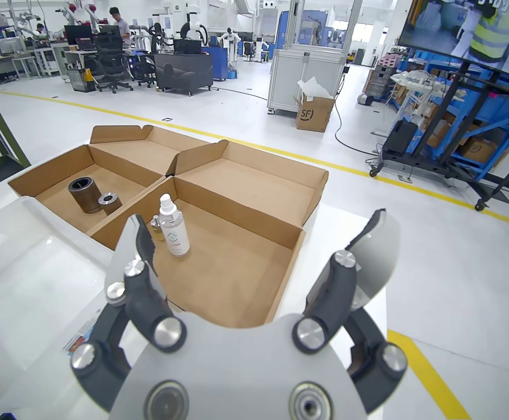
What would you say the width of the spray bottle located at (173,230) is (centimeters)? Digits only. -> 4.0
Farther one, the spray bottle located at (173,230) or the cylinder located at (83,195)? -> cylinder
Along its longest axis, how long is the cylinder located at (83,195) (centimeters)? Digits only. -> 8.6
